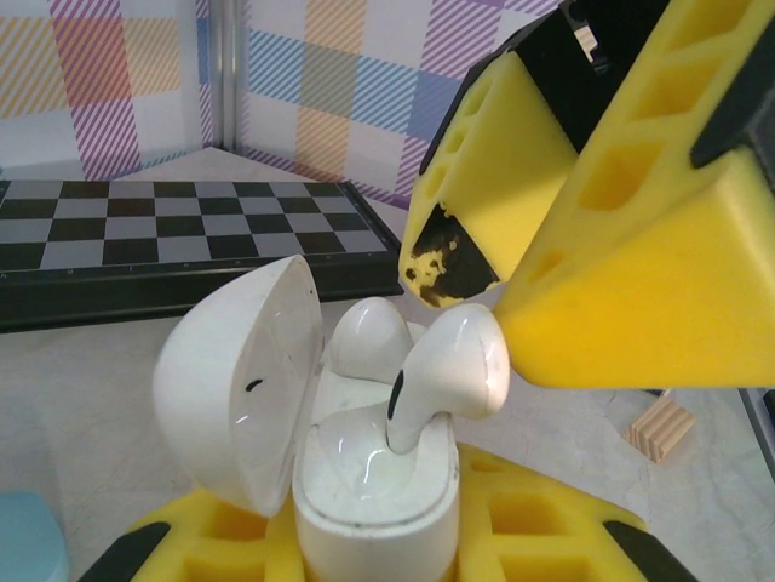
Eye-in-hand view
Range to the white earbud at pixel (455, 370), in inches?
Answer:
about 2.2 in
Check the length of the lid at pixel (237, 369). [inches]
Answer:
about 1.3 in
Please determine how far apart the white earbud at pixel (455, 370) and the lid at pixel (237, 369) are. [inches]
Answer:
about 1.0 in
